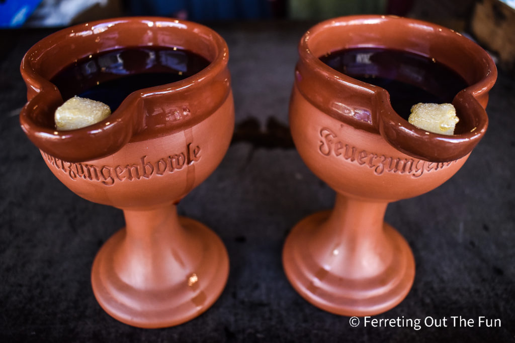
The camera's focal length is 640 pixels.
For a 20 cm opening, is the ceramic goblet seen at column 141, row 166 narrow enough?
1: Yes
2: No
1
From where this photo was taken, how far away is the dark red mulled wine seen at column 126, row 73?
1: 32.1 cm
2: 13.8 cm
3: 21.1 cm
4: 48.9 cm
1
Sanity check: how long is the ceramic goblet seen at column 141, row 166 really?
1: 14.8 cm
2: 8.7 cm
1
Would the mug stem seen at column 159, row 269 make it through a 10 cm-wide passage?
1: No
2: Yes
2
